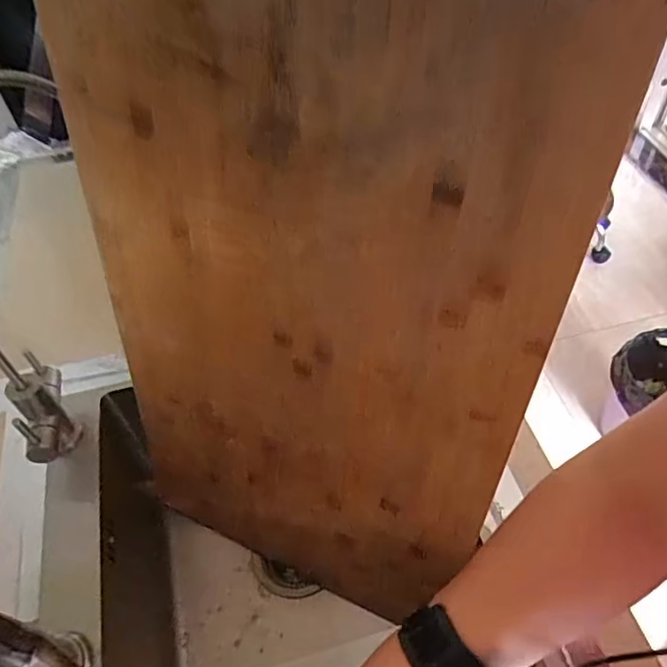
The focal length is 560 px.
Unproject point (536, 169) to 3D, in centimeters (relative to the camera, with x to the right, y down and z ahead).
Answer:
(10.6, -8.4, 29.7)

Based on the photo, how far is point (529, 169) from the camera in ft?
0.981

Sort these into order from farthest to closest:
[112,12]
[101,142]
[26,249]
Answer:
[26,249], [101,142], [112,12]

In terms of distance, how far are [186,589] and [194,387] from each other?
0.882 feet

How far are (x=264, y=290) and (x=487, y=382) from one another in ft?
0.592

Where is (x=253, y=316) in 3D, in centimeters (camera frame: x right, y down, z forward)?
(-6.4, -1.2, 46.2)

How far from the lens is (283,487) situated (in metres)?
0.559

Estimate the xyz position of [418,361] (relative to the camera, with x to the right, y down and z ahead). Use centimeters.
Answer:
(6.1, 2.1, 39.7)

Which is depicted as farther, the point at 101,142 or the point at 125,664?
the point at 125,664

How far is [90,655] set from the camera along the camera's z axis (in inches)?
17.58

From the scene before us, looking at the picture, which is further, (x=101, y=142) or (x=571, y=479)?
(x=101, y=142)

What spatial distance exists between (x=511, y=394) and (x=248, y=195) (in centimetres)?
22.3

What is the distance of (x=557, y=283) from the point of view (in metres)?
0.325

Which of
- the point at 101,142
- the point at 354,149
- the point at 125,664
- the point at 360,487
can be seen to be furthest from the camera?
the point at 125,664

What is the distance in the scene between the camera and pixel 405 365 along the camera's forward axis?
40.3cm

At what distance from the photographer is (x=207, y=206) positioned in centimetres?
42.3

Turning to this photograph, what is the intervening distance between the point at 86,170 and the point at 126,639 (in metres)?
0.474

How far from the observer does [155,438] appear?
64.4cm

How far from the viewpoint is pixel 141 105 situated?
401 millimetres

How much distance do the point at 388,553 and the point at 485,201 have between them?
36.8cm

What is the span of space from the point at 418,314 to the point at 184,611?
1.577 feet

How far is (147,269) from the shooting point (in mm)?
500
